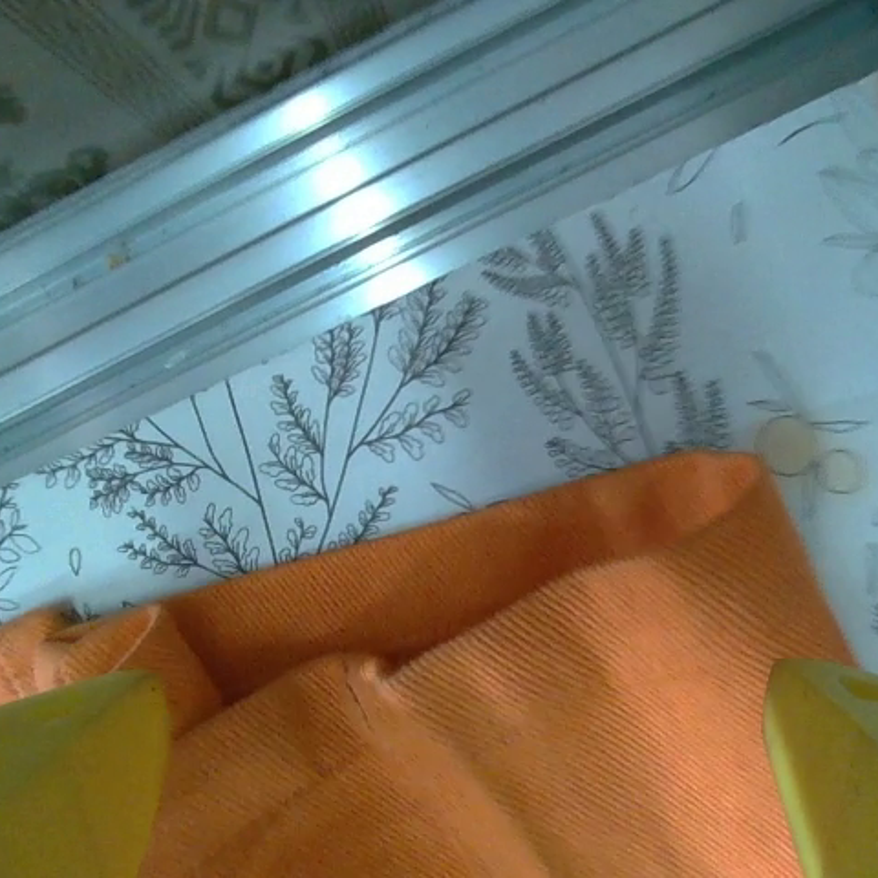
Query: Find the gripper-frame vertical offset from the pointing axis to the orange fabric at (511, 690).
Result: The gripper's vertical error to the orange fabric at (511, 690), expressed in its own frame, is 2.0 centimeters down.
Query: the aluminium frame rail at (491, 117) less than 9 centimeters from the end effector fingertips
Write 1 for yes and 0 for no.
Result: 0
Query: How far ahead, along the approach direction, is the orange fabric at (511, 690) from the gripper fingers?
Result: The orange fabric at (511, 690) lies ahead of the gripper tips, along the gripper axis, by 2.2 centimeters.
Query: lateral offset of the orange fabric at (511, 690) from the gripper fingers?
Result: The sideways correction needed to align the end effector with the orange fabric at (511, 690) is 0.9 centimeters to the right.
